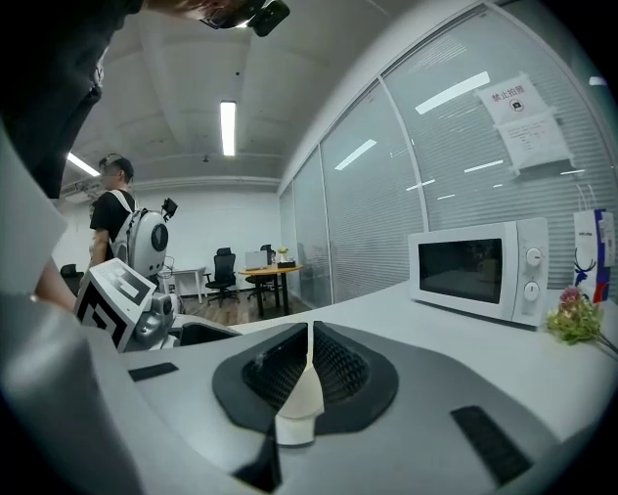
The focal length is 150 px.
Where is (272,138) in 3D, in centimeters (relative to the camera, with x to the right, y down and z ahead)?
(-80.7, -240.8, 279.1)

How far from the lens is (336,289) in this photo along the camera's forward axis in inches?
61.31

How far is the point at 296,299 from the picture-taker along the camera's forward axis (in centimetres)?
270.8

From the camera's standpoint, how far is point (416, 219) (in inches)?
29.71

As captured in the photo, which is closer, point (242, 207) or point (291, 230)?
point (291, 230)

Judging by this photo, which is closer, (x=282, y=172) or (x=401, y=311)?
(x=401, y=311)

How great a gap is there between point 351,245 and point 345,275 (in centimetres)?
31.3

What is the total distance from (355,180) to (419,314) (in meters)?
1.15

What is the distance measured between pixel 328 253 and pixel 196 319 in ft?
5.14

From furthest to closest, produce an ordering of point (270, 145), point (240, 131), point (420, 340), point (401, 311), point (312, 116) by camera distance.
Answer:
point (270, 145) → point (240, 131) → point (312, 116) → point (401, 311) → point (420, 340)

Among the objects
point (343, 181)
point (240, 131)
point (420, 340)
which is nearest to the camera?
point (420, 340)

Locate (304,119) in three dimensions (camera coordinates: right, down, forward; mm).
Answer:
(-72, -2091, 1987)

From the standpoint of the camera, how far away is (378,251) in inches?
40.62

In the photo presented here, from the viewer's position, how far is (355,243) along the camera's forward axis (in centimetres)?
126.4

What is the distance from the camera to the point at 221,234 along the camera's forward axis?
306.3cm

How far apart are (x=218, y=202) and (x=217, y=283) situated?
1.88 meters

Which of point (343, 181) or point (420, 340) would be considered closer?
point (420, 340)

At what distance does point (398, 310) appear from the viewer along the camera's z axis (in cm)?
41.9

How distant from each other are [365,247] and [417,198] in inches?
21.38

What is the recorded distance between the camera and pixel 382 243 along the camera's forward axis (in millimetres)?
997

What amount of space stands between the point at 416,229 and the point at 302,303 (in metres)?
2.18

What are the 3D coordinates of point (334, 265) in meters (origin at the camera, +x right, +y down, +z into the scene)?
(0.280, 0.196, 1.572)

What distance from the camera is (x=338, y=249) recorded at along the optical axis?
1496 millimetres
